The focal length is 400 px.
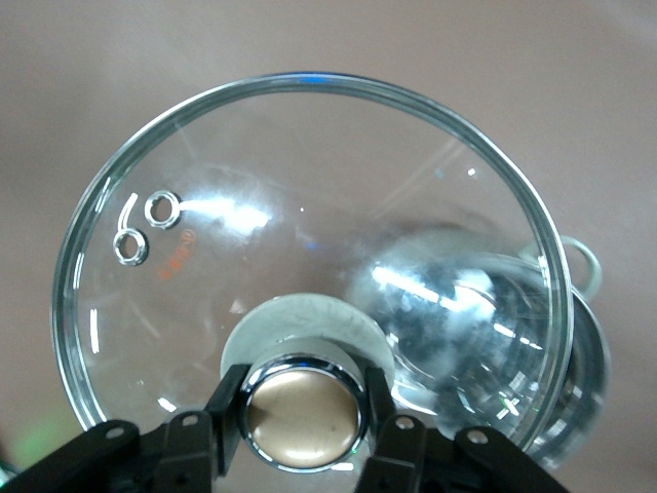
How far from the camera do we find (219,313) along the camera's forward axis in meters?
0.218

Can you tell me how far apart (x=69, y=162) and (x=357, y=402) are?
0.494 meters

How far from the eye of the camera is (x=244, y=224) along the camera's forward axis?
8.74 inches

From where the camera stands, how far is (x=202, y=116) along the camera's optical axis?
0.193 m

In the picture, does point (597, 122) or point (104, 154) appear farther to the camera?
point (104, 154)

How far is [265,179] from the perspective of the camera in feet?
0.720

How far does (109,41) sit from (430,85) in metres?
0.362

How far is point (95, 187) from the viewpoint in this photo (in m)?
0.176

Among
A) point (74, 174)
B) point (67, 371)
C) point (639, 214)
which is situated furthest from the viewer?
point (74, 174)

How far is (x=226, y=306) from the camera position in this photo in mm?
220

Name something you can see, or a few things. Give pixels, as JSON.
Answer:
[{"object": "glass lid", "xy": [308, 236]}]

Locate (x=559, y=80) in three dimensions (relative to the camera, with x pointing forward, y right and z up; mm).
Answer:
(424, 246, 183)

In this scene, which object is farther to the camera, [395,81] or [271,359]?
[395,81]

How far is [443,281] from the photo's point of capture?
0.295m

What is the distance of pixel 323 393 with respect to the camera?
0.135 m

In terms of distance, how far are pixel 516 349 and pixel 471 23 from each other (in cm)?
35.2

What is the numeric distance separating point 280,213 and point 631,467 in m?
0.576

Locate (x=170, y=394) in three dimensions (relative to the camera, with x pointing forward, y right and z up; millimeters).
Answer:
(214, -87, -78)
